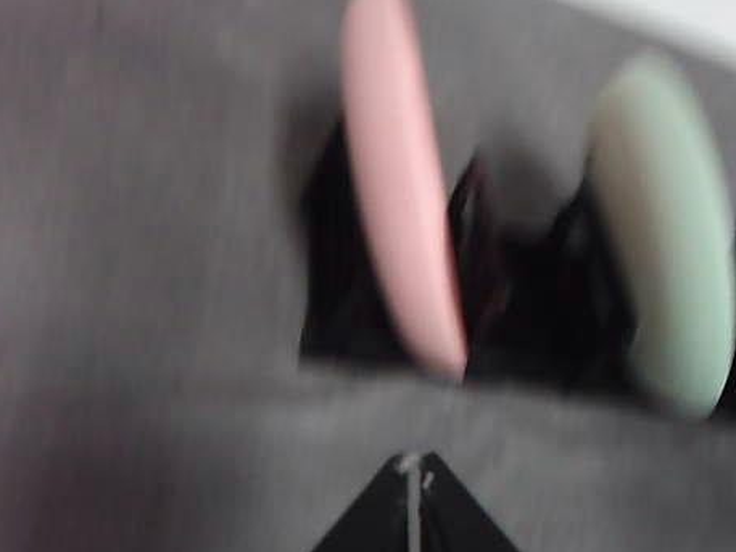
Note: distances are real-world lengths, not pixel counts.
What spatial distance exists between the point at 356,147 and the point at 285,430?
14.2 cm

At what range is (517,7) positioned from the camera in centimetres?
67.9

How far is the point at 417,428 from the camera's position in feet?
1.243

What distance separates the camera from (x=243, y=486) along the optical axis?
32.7 centimetres

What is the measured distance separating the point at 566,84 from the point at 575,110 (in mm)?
31

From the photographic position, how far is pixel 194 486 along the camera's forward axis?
31.9cm

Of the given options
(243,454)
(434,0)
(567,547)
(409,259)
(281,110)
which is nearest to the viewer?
(409,259)

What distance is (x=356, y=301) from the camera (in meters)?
0.333

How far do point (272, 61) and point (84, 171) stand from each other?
161 mm

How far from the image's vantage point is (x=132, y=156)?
1.339ft

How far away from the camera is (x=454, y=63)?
0.585 meters

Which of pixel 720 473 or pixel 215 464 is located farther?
pixel 720 473

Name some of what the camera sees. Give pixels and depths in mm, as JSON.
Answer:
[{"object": "pink plate", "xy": [400, 247], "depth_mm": 287}, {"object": "green plate", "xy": [669, 230], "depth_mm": 319}]

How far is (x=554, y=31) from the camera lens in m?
0.684

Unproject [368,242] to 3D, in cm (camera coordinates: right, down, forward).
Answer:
(0.0, -1.5, 31.6)

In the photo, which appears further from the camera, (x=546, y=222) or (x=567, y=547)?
(x=546, y=222)

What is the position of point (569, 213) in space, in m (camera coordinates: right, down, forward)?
(0.123, -0.039, 0.444)

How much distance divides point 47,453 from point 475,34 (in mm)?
474
